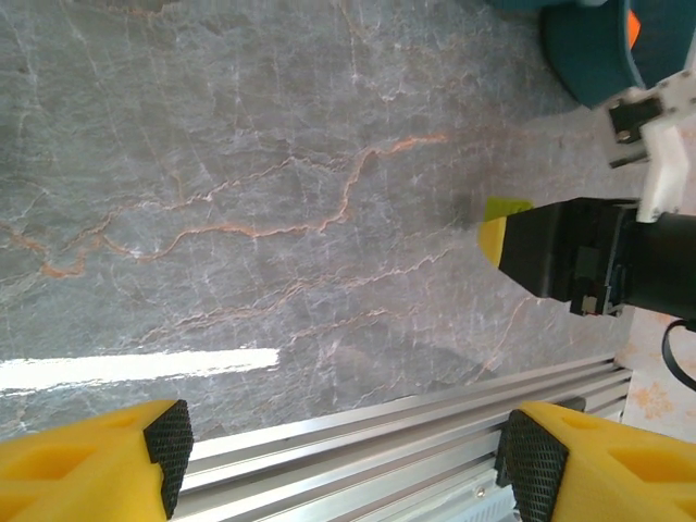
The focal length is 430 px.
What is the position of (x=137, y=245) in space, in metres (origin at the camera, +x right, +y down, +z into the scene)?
(-0.087, -0.007, 0.181)

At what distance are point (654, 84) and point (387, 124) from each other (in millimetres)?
296

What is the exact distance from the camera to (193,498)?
22.4cm

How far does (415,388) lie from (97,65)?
0.282 metres

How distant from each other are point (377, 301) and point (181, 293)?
0.130 metres

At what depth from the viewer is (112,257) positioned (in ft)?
0.577

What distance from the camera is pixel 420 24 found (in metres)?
0.261

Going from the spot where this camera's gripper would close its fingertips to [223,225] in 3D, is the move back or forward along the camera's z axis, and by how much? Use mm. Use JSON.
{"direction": "forward", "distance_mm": 111}

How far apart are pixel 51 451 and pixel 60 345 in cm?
12.0

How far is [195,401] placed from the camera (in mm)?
211

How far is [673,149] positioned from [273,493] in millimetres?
295

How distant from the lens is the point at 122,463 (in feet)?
0.218

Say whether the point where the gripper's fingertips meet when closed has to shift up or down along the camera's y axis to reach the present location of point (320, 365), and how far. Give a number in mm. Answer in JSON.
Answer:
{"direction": "down", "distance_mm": 28}

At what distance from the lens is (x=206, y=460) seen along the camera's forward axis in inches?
8.76

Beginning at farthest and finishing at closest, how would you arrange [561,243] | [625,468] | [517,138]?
[517,138] → [561,243] → [625,468]

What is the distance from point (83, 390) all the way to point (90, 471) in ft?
0.459

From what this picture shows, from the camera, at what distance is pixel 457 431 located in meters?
0.380

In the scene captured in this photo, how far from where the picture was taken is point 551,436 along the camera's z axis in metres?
0.075

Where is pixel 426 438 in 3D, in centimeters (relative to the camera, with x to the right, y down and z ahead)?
(6.9, 14.6, 35.2)

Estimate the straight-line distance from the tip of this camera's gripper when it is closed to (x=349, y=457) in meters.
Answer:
0.227

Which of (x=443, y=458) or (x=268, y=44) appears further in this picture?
(x=443, y=458)

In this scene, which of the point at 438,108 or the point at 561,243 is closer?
the point at 561,243

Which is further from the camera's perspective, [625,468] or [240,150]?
[240,150]

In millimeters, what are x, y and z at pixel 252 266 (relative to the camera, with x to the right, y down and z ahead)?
(-46, 3, 218)

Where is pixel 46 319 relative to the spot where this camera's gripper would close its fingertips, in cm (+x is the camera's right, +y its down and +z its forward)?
(-11.6, -1.2, 7.1)

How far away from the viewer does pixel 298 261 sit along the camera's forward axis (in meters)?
0.236

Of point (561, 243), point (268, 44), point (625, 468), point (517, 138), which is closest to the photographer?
point (625, 468)
